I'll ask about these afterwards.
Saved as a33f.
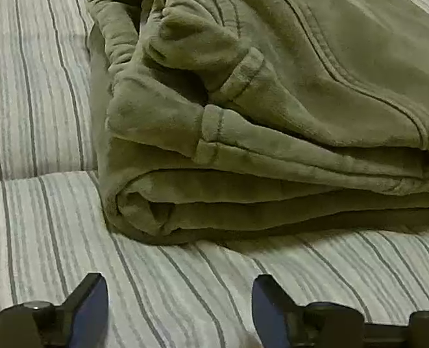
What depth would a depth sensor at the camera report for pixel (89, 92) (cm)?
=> 25.7
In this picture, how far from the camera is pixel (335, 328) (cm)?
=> 9.4
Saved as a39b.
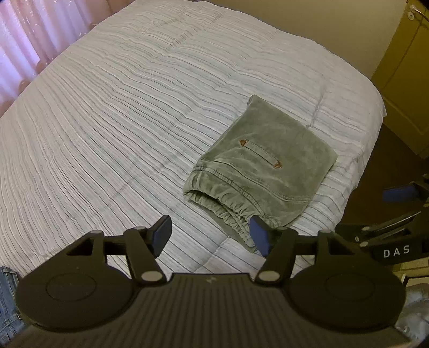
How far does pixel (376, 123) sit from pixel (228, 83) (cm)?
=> 45.4
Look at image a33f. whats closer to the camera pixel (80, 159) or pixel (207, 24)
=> pixel (207, 24)
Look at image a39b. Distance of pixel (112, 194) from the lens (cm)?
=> 39.5
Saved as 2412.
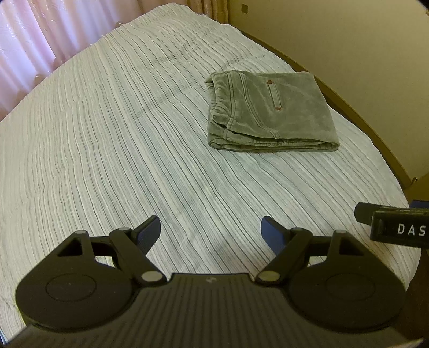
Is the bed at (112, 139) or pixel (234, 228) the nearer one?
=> pixel (234, 228)
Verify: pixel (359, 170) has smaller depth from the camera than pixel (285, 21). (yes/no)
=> Yes
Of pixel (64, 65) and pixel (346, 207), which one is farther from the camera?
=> pixel (64, 65)
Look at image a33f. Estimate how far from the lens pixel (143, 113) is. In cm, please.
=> 17.0
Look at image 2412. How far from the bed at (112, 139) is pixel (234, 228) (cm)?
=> 36.5
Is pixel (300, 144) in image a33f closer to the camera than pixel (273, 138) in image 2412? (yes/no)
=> Yes
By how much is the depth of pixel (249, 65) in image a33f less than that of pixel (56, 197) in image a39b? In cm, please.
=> 22.7
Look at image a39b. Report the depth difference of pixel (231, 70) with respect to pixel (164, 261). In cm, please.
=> 18.5
